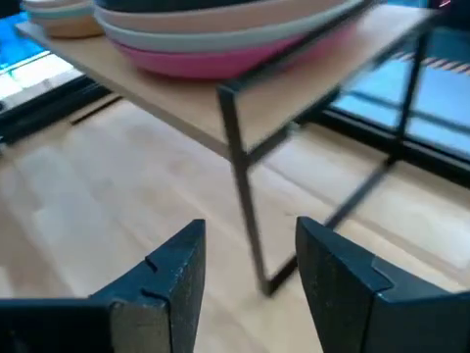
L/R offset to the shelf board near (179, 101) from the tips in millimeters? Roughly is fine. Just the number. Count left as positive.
37
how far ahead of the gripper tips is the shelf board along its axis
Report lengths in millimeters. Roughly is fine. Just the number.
109
